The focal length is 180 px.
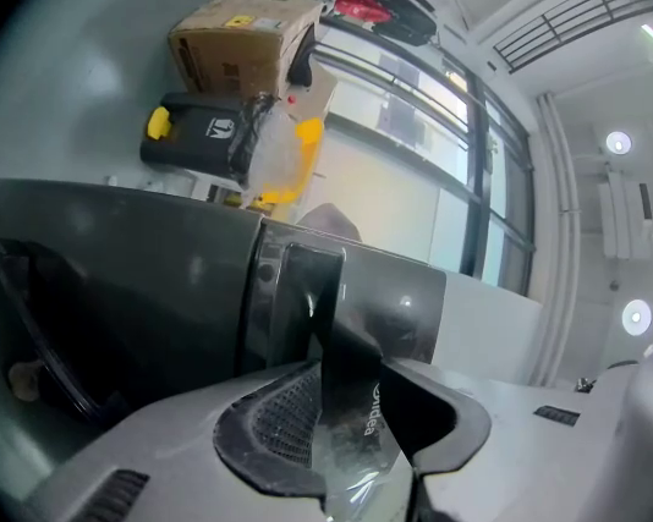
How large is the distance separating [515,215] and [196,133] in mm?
3765

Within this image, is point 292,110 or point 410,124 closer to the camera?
point 292,110

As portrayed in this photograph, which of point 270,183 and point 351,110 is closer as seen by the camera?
point 270,183

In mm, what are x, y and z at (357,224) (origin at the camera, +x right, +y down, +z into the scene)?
(238, -285, 1396)

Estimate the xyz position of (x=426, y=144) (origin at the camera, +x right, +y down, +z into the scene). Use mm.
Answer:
(974, -1188, 1533)

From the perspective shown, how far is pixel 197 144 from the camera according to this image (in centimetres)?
53.6

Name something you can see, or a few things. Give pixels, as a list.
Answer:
- detergent drawer (306,296)

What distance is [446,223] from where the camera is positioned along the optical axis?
164.0 cm

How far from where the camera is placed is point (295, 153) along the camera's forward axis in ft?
2.050

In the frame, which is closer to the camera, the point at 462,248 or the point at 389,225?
the point at 389,225

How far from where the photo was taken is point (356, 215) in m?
1.393

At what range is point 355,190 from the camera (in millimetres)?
1390

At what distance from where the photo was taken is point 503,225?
1848 millimetres

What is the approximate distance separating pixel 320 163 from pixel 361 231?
0.611 m

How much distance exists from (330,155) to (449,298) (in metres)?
1.451

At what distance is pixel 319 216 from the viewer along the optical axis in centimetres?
33.1

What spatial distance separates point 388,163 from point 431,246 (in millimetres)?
862

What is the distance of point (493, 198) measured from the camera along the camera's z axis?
181.8cm
